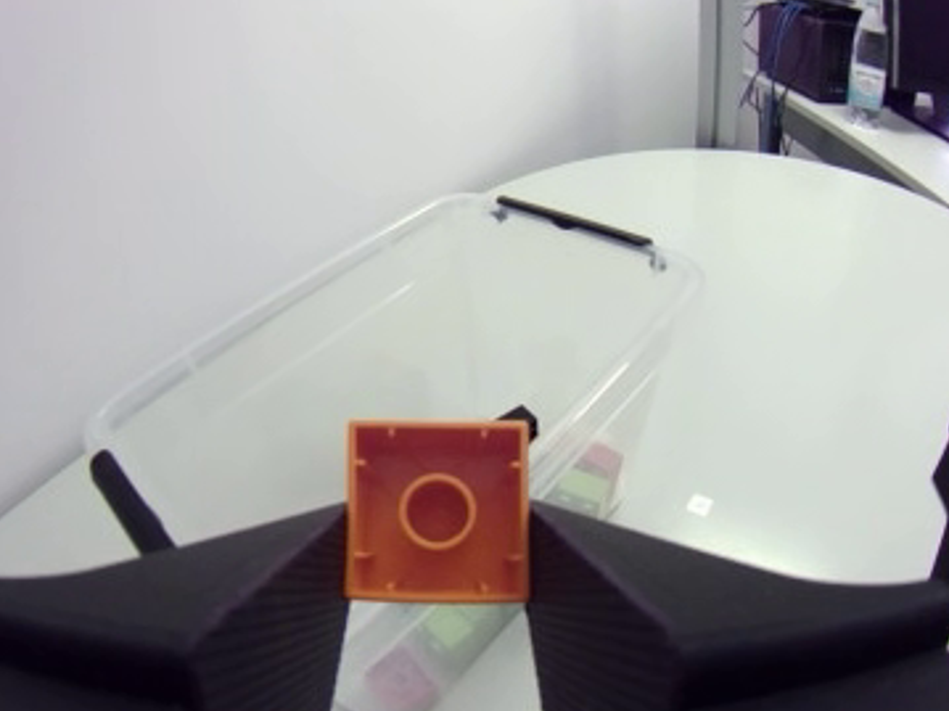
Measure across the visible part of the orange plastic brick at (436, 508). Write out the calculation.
Actual size ≈ 3.3 cm
Edge pixels: (436, 421), (436, 601)
Size in pixels = 601 - 421 = 180 px
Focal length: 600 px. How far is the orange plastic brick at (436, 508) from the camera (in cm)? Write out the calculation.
Distance = focal length · actual size / size in pixels = 600 · 3.3 / 180 = 11.0 cm
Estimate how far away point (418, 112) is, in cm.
69.4
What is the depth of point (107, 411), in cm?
26.1
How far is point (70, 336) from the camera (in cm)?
47.4
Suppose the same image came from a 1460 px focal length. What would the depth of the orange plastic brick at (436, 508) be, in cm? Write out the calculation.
Distance = focal length · actual size / size in pixels = 1460 · 3.3 / 180 = 26.8 cm
